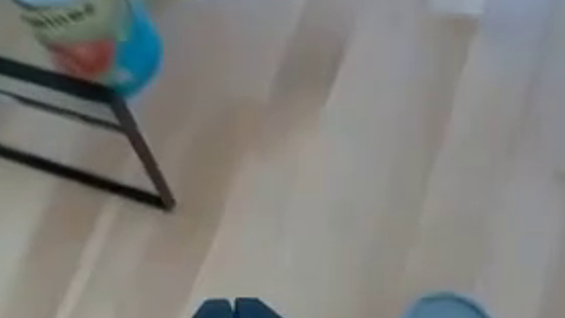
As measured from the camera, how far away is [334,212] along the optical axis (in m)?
0.521

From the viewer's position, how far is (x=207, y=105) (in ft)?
1.849

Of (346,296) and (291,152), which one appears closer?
(346,296)

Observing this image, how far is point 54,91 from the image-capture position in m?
0.371

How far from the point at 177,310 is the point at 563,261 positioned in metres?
0.278

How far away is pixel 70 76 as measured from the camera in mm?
368

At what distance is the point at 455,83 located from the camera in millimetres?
564

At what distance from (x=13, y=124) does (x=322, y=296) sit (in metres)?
0.306

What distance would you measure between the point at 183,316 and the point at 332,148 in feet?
0.582

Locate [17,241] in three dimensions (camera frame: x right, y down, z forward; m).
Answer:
(-0.219, 0.067, 0.519)

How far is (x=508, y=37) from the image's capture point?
1.899 ft

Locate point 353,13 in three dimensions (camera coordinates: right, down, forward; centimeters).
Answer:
(5.6, -12.2, 59.5)

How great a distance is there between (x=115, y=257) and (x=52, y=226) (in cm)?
6.3

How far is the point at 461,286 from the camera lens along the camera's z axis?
49.5 centimetres

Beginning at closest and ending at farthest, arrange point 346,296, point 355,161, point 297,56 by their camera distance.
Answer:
point 346,296, point 355,161, point 297,56

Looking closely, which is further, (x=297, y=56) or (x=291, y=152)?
(x=297, y=56)

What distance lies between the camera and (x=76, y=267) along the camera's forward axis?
50.8cm

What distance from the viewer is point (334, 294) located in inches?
19.50

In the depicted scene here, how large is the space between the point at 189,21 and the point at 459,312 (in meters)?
0.330

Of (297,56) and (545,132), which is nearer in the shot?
(545,132)

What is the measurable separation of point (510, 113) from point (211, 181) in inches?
9.27

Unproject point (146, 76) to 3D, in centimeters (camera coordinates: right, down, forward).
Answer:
(-8.3, -4.9, 39.7)

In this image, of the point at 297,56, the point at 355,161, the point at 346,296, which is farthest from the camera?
the point at 297,56
